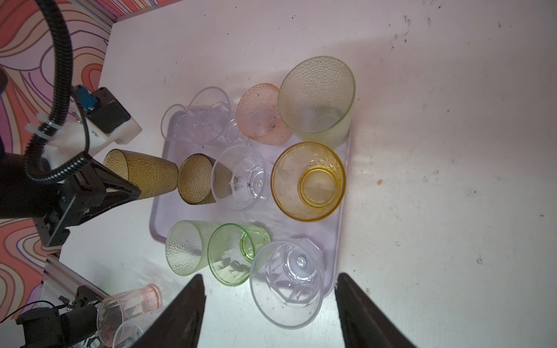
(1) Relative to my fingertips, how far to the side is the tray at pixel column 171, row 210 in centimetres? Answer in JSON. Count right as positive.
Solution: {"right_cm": -19.8}
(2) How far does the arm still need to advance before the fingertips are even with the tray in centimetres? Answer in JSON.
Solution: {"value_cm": 27.5}
